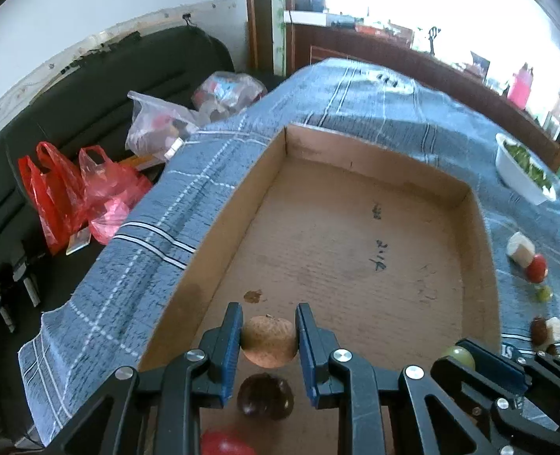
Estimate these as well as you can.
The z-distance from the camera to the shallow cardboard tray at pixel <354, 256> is 0.170 meters.
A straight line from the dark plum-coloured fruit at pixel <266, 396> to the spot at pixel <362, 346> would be 0.068 meters long.
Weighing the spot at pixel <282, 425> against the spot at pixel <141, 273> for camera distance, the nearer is the spot at pixel <282, 425>.
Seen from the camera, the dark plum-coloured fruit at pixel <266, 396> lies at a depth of 0.097 meters.
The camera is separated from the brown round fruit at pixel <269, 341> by 0.094 meters.
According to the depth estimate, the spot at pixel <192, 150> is 0.245 meters from the camera.
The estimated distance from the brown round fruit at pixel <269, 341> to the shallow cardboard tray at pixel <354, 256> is 0.100 meters.
